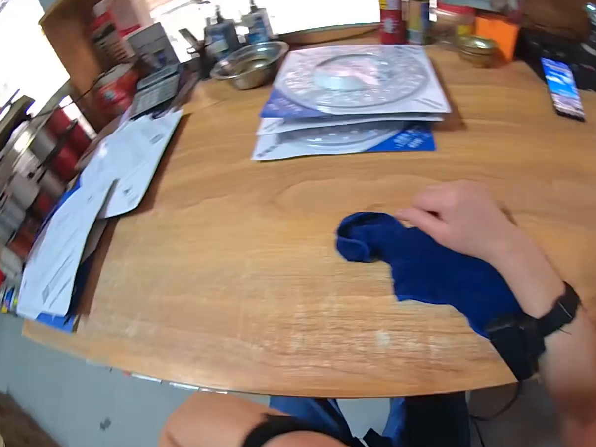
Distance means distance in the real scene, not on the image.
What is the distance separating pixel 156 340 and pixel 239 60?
23.70 inches

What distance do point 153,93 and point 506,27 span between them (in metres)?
0.878

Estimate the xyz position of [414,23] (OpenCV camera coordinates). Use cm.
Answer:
(25.1, -49.0, 57.4)

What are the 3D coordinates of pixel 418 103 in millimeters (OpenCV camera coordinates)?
(169, -180, 397)

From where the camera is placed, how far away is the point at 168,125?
0.594 metres

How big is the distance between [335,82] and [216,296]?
37.1 cm

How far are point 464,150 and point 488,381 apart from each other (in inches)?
12.41

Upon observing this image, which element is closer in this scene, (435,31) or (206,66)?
(435,31)

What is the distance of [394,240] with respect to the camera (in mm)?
298

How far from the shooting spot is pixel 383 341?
28.0 centimetres

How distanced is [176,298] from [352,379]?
9.70 inches

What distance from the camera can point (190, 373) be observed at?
321 mm

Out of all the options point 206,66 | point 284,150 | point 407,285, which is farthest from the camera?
point 206,66

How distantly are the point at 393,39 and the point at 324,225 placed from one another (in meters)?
0.539

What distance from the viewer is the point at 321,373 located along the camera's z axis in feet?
0.912

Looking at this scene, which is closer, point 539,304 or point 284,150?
point 539,304

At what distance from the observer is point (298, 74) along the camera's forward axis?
502 mm

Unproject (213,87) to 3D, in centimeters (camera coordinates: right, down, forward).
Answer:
(-22.0, -34.0, 68.8)

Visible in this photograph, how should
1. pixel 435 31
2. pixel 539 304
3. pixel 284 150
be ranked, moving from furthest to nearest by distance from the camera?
pixel 435 31
pixel 284 150
pixel 539 304

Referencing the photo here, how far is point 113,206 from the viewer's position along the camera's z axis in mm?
485

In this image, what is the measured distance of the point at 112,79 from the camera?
2.247ft

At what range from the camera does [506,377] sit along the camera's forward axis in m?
0.215
